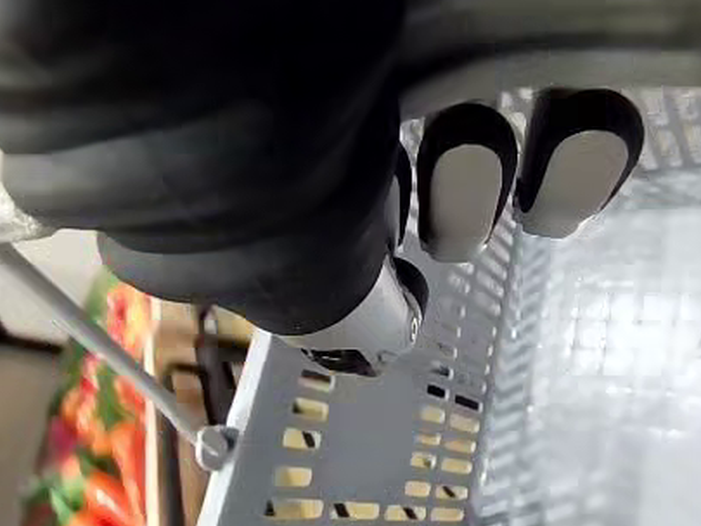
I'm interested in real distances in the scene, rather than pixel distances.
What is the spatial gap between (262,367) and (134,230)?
0.586ft

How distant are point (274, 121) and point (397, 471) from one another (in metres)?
0.251

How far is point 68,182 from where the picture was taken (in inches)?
2.35

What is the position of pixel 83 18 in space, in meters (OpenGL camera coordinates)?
(-0.021, 0.020, -0.045)

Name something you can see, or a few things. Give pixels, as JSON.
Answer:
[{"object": "handle", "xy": [90, 334]}]

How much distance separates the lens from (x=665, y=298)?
0.286 m

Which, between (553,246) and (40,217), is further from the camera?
(553,246)

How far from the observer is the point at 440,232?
115 millimetres

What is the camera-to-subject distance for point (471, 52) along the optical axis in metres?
0.070

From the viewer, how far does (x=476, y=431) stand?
0.318 metres

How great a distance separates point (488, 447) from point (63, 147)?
1.026 ft

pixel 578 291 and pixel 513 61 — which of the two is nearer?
pixel 513 61

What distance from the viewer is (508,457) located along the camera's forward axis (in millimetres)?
310

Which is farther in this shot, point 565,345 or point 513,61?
point 565,345

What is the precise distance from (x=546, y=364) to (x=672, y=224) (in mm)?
110

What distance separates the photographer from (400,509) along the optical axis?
0.268 metres

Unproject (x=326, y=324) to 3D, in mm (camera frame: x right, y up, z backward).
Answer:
(-5, -12, -101)

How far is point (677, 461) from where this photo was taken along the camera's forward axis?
25.8 centimetres
